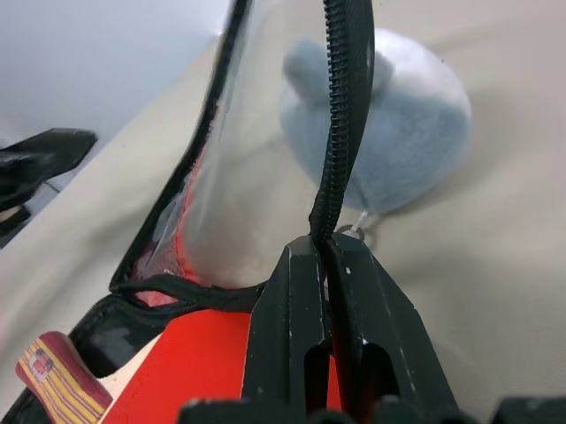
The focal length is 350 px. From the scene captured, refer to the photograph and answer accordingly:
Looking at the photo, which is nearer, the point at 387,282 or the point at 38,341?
the point at 387,282

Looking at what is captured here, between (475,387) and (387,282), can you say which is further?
(475,387)

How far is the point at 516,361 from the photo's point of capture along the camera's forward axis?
106mm

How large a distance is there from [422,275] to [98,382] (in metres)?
0.168

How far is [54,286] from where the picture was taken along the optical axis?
1.114 ft

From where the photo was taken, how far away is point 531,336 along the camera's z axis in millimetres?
108

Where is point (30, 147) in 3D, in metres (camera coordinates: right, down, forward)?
(-0.150, -0.039, 0.207)

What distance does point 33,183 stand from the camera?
207 millimetres

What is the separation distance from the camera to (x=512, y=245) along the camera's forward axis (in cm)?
12.8

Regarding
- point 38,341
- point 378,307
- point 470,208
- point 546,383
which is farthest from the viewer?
point 38,341

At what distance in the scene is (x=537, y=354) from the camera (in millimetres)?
105

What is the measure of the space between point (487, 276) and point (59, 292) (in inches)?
13.66

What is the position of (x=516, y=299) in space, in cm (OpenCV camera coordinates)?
(8.0, 2.9, 11.6)

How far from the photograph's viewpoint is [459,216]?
0.472 feet

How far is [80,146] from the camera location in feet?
0.708

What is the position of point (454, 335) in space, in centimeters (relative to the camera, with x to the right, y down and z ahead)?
(6.0, 4.2, 11.9)

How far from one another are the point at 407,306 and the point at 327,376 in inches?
0.78

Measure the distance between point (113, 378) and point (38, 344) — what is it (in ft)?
0.218

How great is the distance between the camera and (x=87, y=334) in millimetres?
214

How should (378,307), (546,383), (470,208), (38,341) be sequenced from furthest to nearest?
(38,341) > (470,208) > (546,383) > (378,307)

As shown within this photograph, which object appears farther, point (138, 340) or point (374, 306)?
point (138, 340)

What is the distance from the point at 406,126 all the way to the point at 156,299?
0.153 m

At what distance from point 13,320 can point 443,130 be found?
1.345 feet
